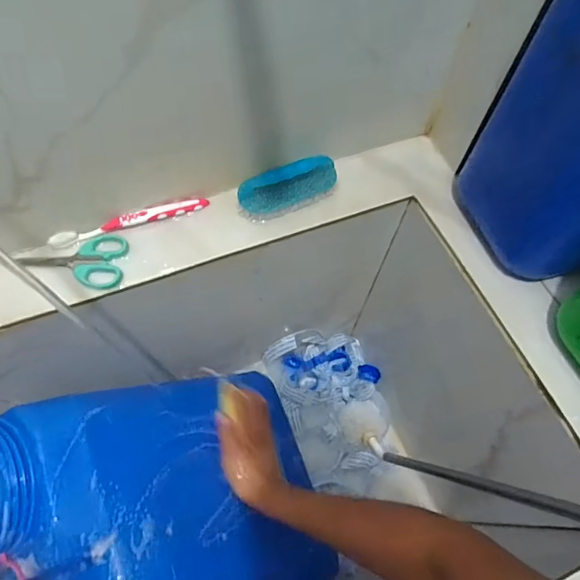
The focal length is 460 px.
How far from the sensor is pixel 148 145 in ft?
1.50

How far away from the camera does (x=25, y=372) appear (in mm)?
557

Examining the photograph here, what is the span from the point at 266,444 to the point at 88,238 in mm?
321

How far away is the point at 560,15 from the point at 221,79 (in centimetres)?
28.2

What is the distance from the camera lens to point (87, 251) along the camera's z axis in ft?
1.68

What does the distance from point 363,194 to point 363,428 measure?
44.6 centimetres

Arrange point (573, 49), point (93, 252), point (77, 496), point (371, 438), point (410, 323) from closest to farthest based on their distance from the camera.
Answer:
point (573, 49)
point (77, 496)
point (93, 252)
point (371, 438)
point (410, 323)

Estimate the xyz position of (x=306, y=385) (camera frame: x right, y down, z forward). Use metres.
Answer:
(0.033, 0.188, 0.895)

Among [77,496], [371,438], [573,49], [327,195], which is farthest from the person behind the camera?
[371,438]

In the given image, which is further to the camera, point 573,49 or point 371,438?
point 371,438

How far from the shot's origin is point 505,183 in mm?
455

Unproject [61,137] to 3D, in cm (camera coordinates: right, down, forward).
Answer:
(-20.6, -13.7, 40.9)

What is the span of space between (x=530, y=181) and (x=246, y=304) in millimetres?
494

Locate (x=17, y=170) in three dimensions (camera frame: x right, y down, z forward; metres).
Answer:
(-0.256, -0.112, 0.425)

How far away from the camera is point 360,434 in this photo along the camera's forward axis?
807 mm

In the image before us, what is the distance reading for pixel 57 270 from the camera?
500 millimetres

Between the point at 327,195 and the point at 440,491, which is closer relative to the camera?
the point at 327,195

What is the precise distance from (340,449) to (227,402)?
31.1 cm

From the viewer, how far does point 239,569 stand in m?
0.48

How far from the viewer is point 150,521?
1.405ft

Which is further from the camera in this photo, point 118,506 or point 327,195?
point 327,195

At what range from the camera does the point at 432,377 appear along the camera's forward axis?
864 millimetres

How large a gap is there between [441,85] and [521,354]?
32.8cm
